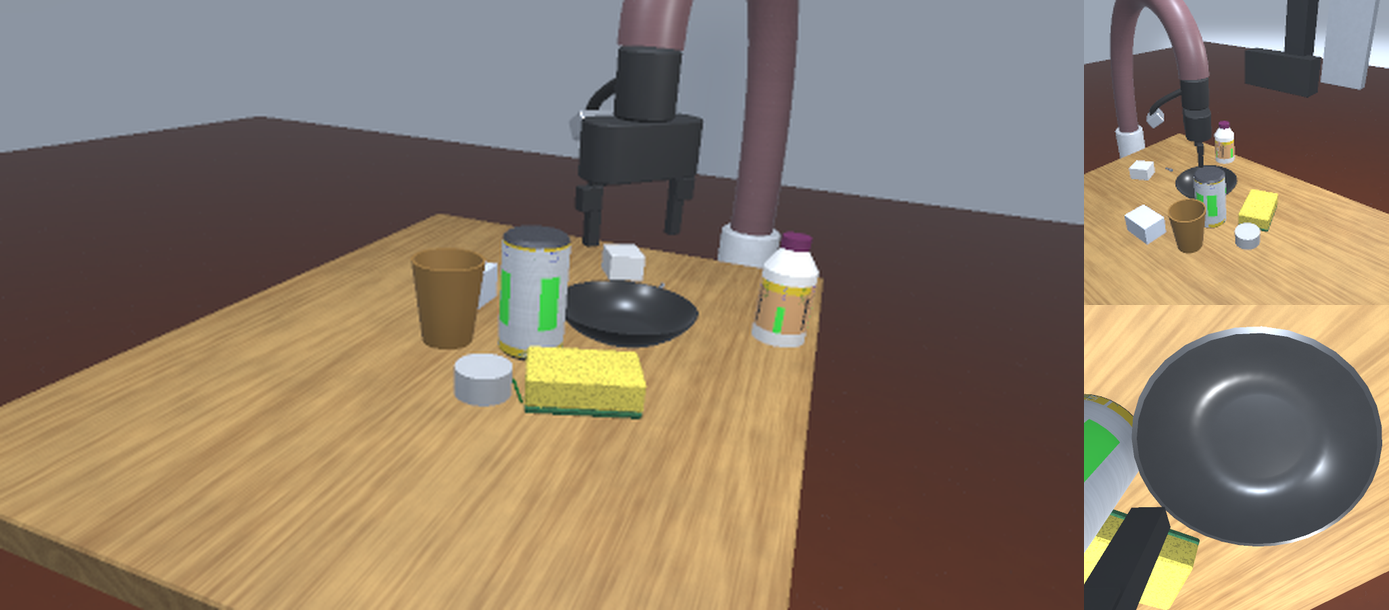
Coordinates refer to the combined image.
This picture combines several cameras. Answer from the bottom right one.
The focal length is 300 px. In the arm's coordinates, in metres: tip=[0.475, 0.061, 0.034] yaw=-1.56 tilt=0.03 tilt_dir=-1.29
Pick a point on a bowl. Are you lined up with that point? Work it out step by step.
Bowl: pixel (1256, 436)
Where the gripper would land: (1274, 419)
Error right in the picture: about -0.013 m
Error up in the picture: about -0.012 m
Picture right, in the arm's axes = (cos(yaw), sin(yaw)) = (cos(-1.56), sin(-1.56)) = (0.011, -1.000)
Picture up, in the arm's axes = (-sin(yaw), cos(yaw)) = (1.000, 0.011)
Move = error right * picture right + error up * picture up = -0.013 * (0.011, -1.000) + (-0.012) * (1.000, 0.011) = (-0.012, 0.013) m
Target = tip + move = (0.475, 0.061) + (-0.012, 0.013) = (0.463, 0.074) m
Distance to move = sqrt((-0.012)^2 + 0.013^2) = 0.018 m
Lined up (within 0.02 m)? 0.018 < 0.02, so yes
